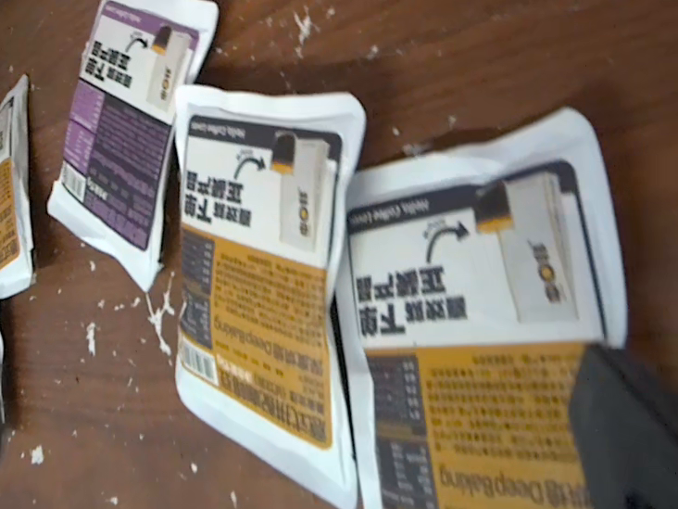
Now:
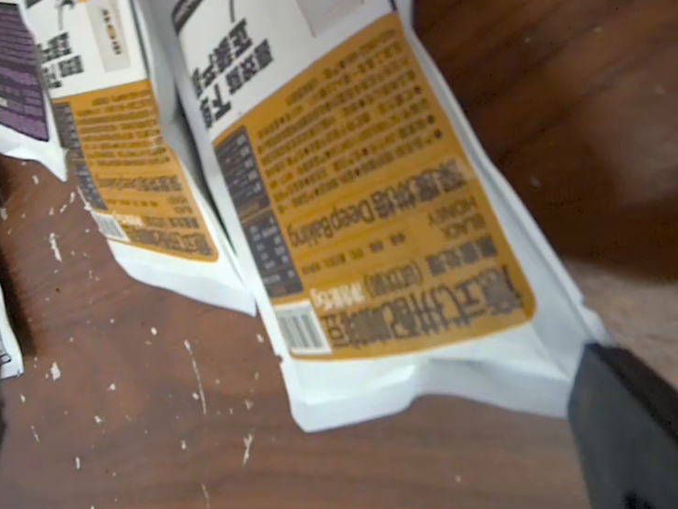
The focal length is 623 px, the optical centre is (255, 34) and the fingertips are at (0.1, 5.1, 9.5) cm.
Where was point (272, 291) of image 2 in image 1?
[395, 508]
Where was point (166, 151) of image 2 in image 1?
[320, 336]
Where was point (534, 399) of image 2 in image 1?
out of view
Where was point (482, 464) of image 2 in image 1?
out of view
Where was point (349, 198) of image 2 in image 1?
[521, 473]
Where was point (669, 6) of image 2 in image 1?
out of view
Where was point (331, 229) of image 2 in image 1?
[492, 490]
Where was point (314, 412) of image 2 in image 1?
out of view
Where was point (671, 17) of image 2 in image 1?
out of view
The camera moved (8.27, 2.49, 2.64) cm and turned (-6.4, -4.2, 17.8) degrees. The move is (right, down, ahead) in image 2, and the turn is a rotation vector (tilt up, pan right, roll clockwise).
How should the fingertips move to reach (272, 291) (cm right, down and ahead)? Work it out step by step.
In image 1: (395, 508)
Lens distortion: small
With the camera's turn undone = (395, 508) rotated by (6.4, 4.2, -17.8) degrees = (555, 350)
Disparity in x = 555 - 272 = 283 px
Pixels from centre = 555 - 255 = 300 px
Depth = (focal length × move right - pixels from centre × move ahead) / disparity = (623 × 8.27 - 300 × 2.64) / 283 = (5152.21 - 792) / 283 = 4360.21 / 283 = 15.4 cm
Right of the camera ≈ 0.4 cm
Down from the camera ≈ 5.9 cm
From the fingertips = (right, down, depth) - fingertips = (0.4, 5.9, 15.4) - (0.1, 5.1, 9.5) = (0.3, 0.8, 5.9) cm
Between the fingers? no
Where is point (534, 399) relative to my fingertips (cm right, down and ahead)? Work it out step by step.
In image 1: out of view, so can't triangulate
Depth by eye ≈ 11.0 cm
Right of the camera ≈ 4.9 cm
Down from the camera ≈ 6.0 cm
From the fingertips = (right, down, depth) - fingertips = (4.9, 6.0, 11.0) - (0.1, 5.1, 9.5) = (4.8, 0.9, 1.5) cm
Between the fingers? maybe
